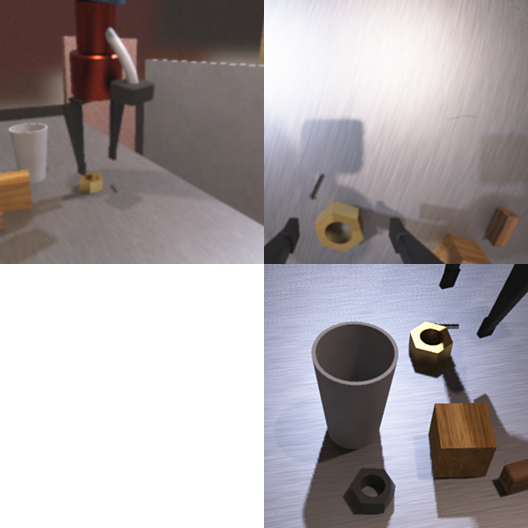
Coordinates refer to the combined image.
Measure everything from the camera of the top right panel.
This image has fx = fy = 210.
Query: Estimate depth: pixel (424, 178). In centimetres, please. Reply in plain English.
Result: Pixel (424, 178) appears at a camera distance of 18.7 centimetres.
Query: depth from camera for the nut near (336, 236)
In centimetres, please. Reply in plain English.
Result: The range from the camera to the nut near (336, 236) is 17.6 centimetres.
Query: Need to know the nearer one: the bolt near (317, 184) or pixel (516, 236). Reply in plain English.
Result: Out of the bolt near (317, 184) and pixel (516, 236), closest to the camera is the bolt near (317, 184).
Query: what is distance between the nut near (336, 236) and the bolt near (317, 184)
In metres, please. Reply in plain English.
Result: A string stretched from the nut near (336, 236) to the bolt near (317, 184) would measure 0.053 metres.
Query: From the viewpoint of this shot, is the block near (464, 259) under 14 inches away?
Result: yep
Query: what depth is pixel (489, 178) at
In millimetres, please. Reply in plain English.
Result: Relative to the camera, pixel (489, 178) sits at a depth of 197 millimetres.
